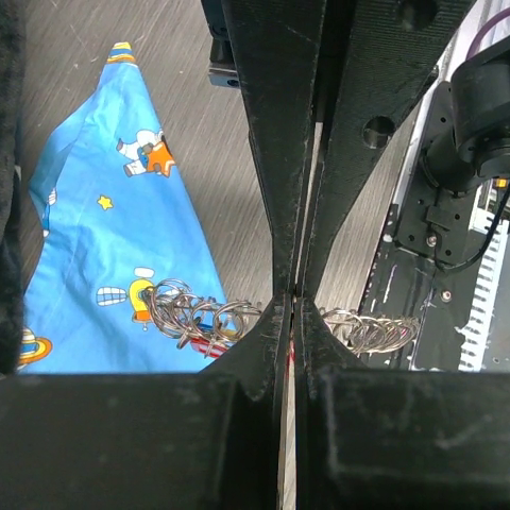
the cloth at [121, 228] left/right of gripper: left
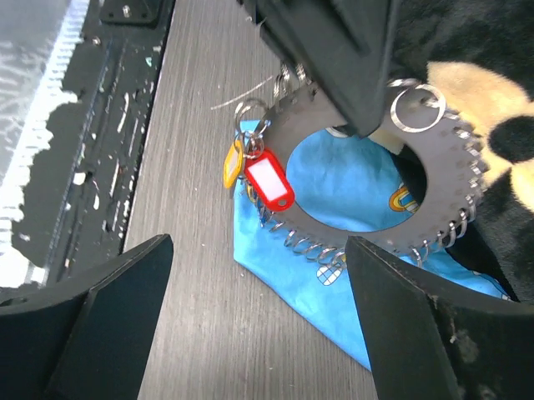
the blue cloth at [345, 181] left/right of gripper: right
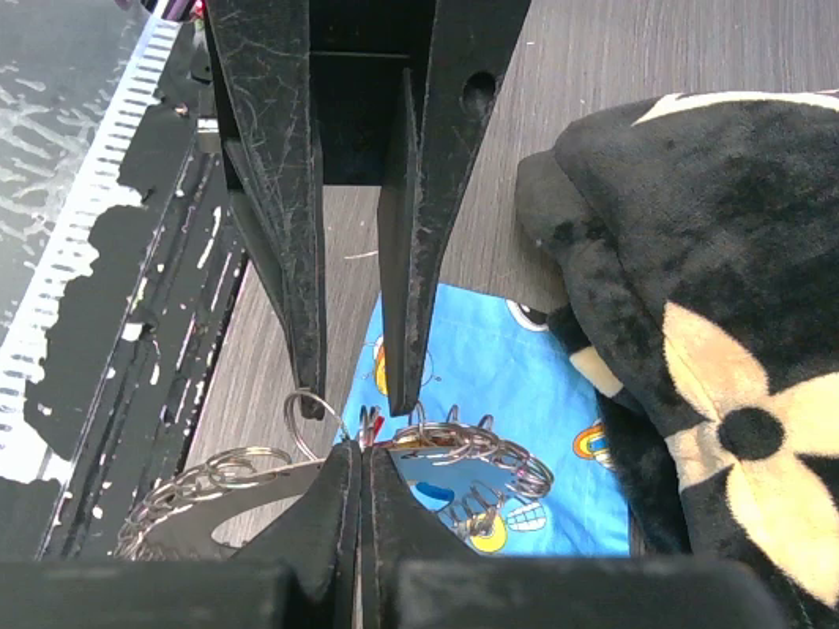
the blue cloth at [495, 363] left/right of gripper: right
